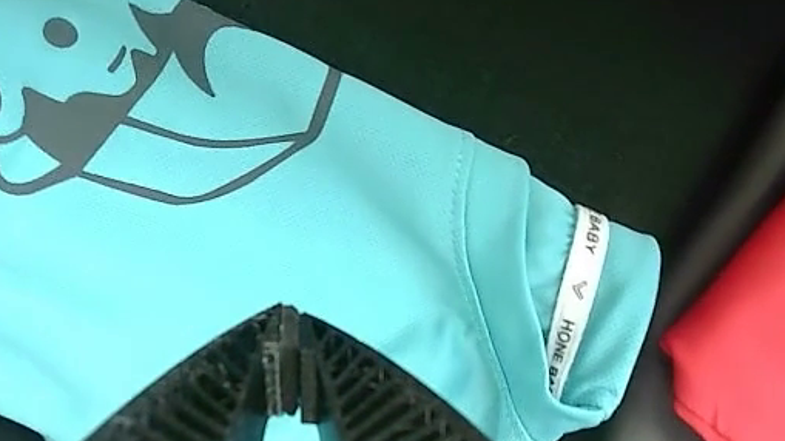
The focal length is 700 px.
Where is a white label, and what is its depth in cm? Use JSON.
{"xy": [576, 304], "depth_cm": 22.2}
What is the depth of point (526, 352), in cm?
22.4
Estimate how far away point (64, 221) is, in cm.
22.5
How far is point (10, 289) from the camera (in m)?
0.224
